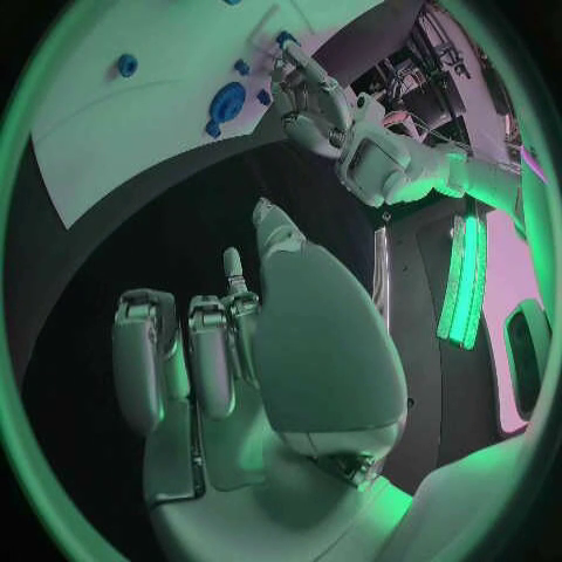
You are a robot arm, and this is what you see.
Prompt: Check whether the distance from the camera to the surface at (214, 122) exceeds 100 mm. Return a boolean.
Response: True

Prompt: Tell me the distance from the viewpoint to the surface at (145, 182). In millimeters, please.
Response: 191 mm.

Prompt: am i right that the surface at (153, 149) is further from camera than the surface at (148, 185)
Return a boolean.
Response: False

